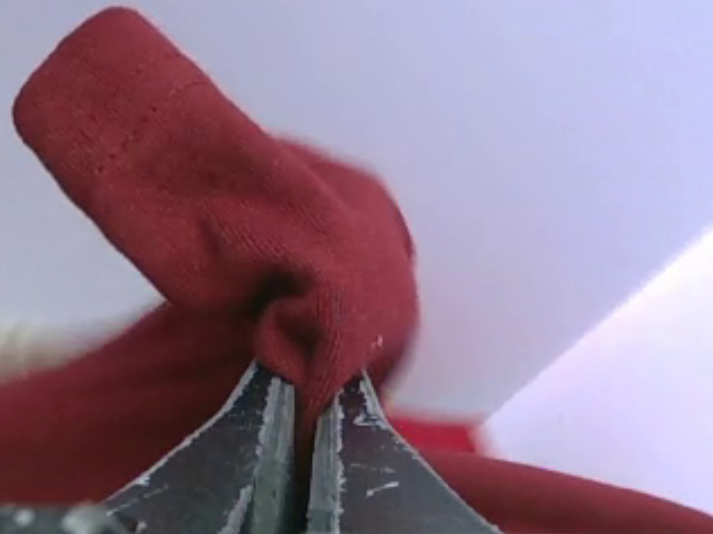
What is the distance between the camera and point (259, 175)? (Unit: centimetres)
13.9 centimetres
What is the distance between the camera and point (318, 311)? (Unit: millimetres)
132 millimetres
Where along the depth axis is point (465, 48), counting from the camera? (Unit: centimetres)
70.9 centimetres
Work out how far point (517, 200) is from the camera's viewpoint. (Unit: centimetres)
85.7 centimetres
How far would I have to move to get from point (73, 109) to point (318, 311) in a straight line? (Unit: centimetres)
5.2 centimetres
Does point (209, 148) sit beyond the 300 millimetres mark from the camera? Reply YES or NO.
NO
